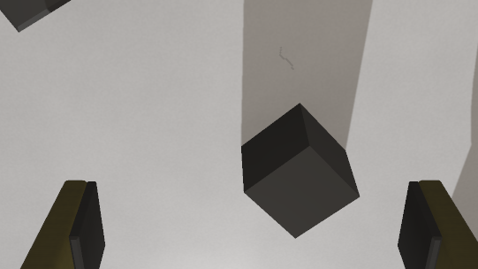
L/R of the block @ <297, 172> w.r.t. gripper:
Right.
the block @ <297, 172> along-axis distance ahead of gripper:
2.8 cm.
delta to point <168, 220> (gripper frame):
Left 2.4 cm, then down 4.4 cm, then forward 5.1 cm.
